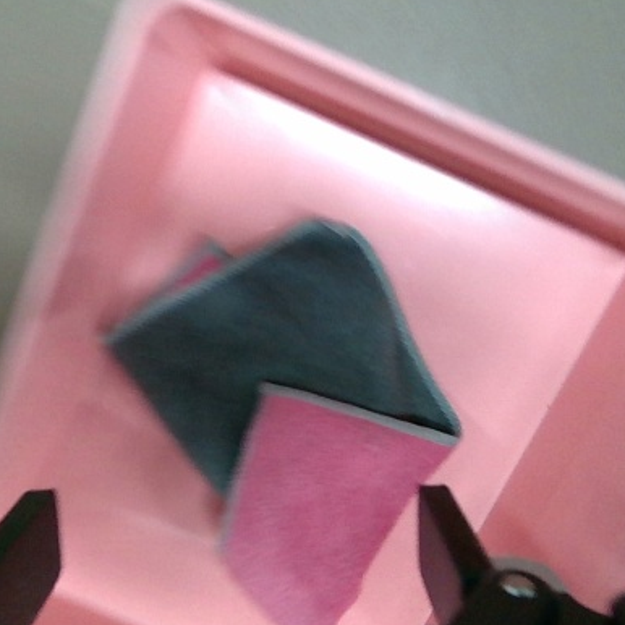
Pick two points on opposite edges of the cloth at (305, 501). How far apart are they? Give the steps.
Actual span: about 10.2 cm
Endpoints: (247, 591), (365, 411)
Apparent span = sqrt((365 - 247)^2 + (591 - 411)^2) = 215 px
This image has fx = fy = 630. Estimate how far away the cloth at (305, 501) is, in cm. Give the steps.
Distance = focal length * actual span / apparent span = 630 * 10.2 / 215 = 29.9 cm
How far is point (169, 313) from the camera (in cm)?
30.8
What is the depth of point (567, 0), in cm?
28.1
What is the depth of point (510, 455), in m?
0.329
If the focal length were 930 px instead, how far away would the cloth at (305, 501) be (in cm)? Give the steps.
Distance = focal length * actual span / apparent span = 930 * 10.2 / 215 = 44.1 cm
